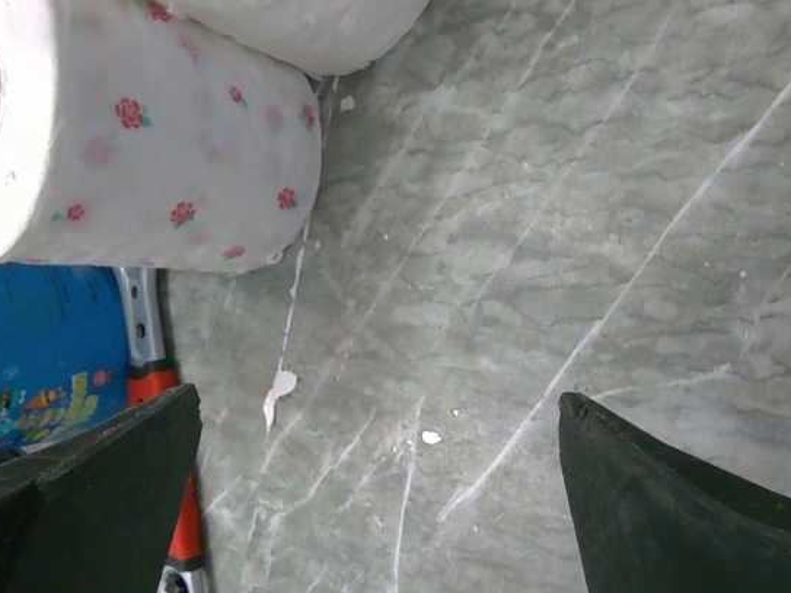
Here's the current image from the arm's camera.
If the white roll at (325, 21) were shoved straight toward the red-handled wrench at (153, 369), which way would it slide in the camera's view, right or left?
Left.
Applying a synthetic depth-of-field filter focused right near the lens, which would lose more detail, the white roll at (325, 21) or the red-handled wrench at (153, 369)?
The red-handled wrench.
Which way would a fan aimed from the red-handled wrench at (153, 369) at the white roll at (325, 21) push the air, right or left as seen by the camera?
Right.
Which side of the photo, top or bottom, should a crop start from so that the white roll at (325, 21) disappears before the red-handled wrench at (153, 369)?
Top.
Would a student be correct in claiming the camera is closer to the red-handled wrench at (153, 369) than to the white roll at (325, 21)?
No.
